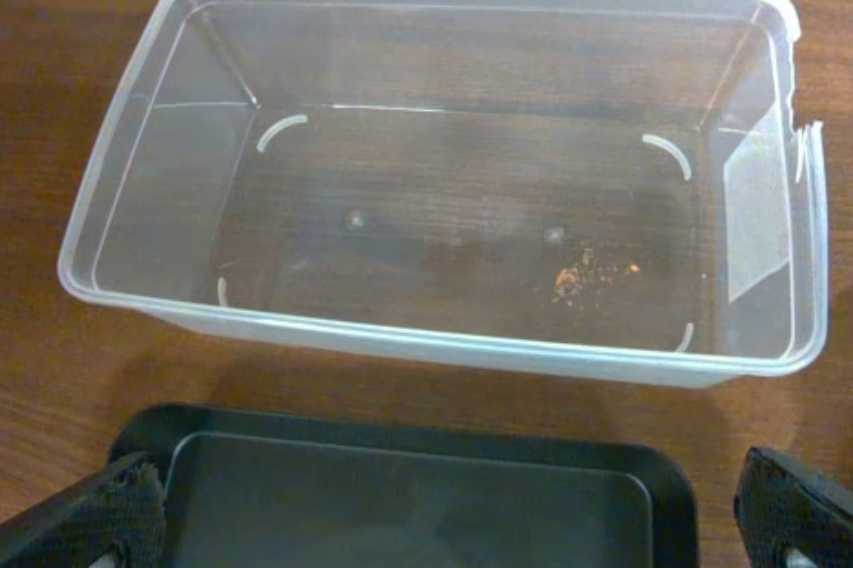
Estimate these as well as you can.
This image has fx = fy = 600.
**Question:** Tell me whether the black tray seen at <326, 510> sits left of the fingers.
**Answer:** Yep.

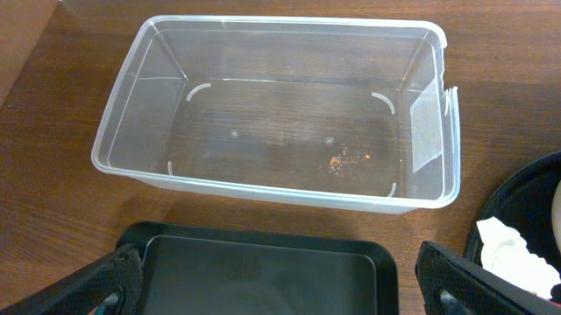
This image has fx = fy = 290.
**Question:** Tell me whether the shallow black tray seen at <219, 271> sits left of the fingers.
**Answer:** Yep.

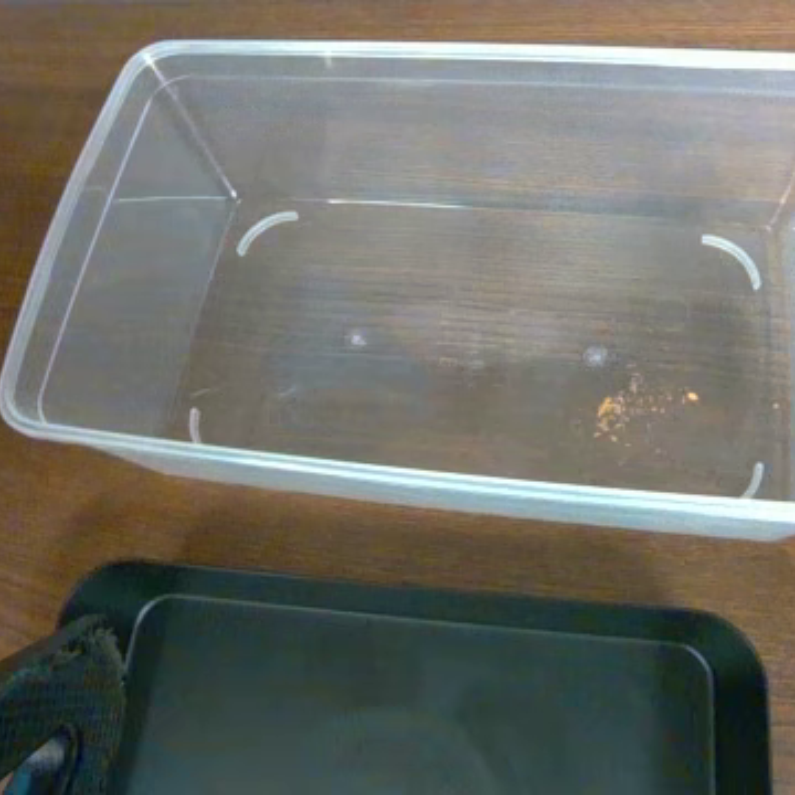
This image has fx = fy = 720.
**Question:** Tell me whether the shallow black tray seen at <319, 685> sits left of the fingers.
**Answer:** Yep.

